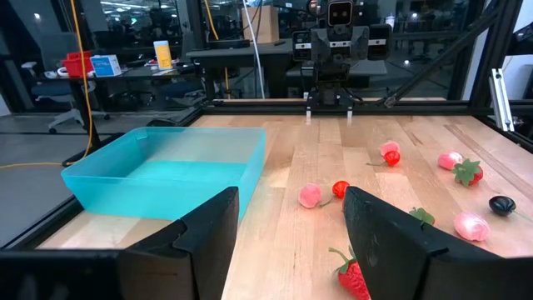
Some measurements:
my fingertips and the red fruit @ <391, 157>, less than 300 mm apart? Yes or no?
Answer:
No
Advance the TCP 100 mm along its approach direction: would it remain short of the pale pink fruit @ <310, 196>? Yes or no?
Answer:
Yes
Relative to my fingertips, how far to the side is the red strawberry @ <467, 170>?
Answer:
Right 278 mm
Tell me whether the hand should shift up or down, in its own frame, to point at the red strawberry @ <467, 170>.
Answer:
Down
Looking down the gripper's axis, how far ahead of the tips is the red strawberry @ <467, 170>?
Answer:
Approximately 261 mm
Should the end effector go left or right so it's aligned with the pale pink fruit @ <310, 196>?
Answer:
Right
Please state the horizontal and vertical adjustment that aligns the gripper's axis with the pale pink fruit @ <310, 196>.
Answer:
Right 45 mm / down 124 mm
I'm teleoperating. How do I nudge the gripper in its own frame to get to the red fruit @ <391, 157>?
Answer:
Right 196 mm / down 107 mm / forward 329 mm
